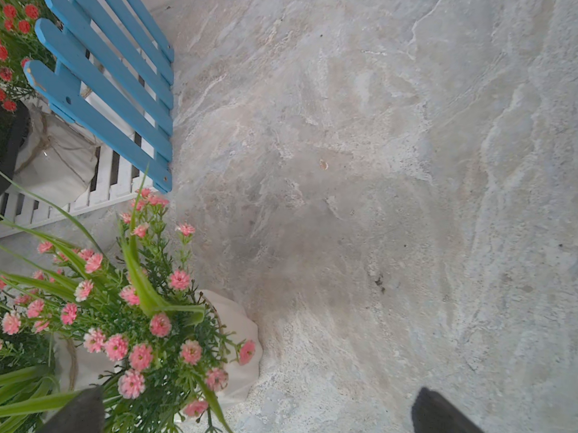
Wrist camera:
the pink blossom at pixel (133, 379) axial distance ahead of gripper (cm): 3.4
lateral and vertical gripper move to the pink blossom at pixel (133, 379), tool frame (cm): 5.5 to the left; 3.4 down
